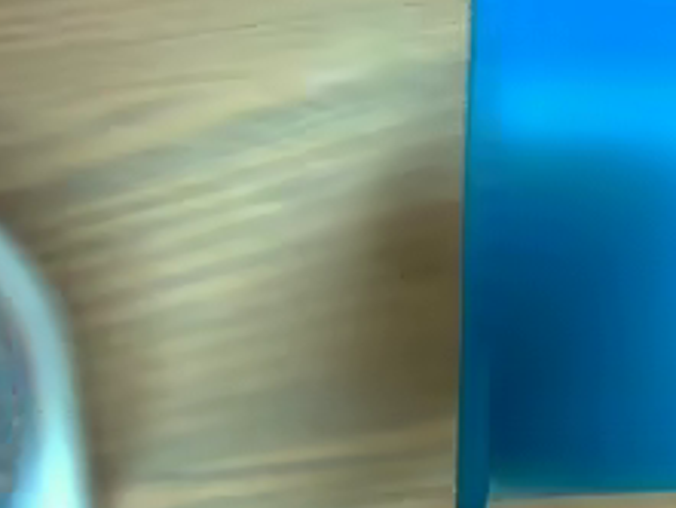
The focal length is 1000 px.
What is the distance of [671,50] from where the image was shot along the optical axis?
9.2 cm

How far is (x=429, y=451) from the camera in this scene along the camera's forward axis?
330 millimetres

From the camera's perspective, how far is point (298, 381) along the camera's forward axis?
1.086ft

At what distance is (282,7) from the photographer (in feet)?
1.091

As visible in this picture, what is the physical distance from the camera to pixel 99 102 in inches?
13.12

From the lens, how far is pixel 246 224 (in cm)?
33.2

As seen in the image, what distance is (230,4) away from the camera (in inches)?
13.11

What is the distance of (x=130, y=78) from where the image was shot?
0.333 m

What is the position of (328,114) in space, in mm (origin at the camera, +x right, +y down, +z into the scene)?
(-2, -46, 332)

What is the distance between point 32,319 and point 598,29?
0.248m

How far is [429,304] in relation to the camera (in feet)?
1.084

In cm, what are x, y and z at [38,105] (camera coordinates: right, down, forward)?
(-9.3, -4.7, 33.4)

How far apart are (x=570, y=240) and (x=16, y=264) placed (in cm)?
25.0

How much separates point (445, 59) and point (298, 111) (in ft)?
0.170

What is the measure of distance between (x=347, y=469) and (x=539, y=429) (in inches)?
9.39

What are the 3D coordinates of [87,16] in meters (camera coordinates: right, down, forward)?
(-0.078, -0.076, 0.334)
